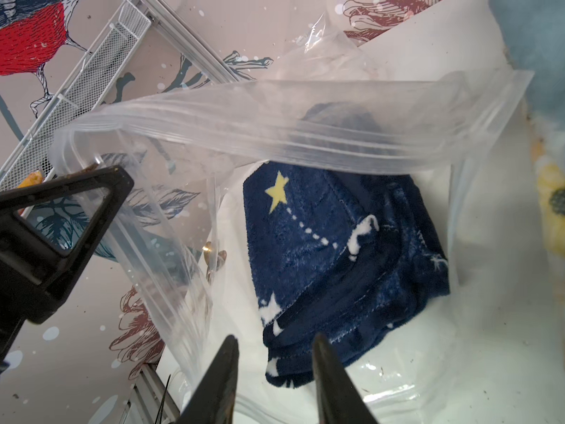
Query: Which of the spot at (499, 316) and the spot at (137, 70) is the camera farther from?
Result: the spot at (137, 70)
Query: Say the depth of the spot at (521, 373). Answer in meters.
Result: 0.182 metres
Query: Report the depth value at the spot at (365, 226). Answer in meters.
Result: 0.259 metres
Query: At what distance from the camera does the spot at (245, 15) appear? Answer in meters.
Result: 0.547 metres
